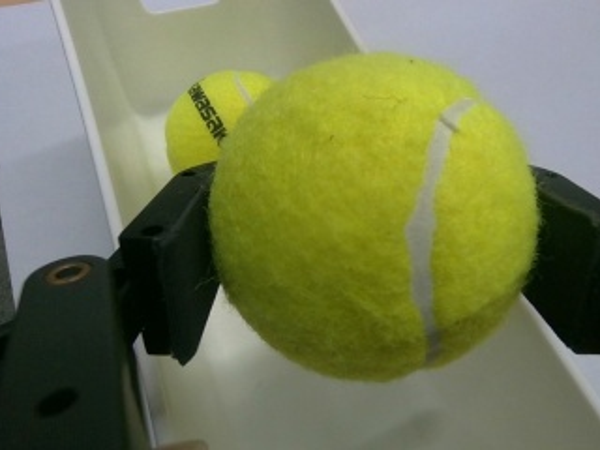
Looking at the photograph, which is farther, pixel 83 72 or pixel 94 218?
pixel 94 218

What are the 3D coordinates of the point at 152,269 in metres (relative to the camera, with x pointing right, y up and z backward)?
(-0.026, -0.008, -0.076)

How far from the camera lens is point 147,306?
0.080 meters

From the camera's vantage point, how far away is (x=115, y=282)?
7.7cm

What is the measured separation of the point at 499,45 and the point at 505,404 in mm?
264

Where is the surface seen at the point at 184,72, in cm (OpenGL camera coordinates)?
(-6.4, 8.6, -23.6)

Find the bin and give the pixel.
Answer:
(117, 113)

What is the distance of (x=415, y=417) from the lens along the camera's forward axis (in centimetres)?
17.6

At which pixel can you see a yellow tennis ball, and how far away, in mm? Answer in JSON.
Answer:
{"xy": [372, 214], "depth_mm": 53}

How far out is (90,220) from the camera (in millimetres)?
222

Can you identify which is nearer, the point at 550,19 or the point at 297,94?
the point at 297,94

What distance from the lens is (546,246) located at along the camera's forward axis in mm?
84

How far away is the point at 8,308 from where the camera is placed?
34.78 inches

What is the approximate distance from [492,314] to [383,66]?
43 millimetres

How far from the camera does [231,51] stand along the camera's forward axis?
0.236 m

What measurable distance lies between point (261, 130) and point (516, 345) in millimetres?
99

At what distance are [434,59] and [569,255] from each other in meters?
0.239

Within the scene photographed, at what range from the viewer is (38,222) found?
220 mm

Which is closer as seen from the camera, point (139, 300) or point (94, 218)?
point (139, 300)
